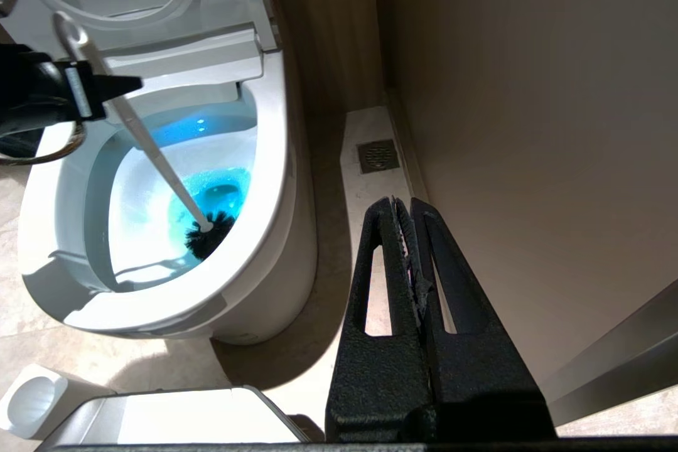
The floor drain at pixel (378, 156) has a width of 10.1 centimetres.
Of the empty white brush holder at pixel (31, 398) and the floor drain at pixel (378, 156), the one farther from the camera is the floor drain.
Going straight from the empty white brush holder at pixel (31, 398) to the floor drain at pixel (378, 156) covers 87.5 centimetres.
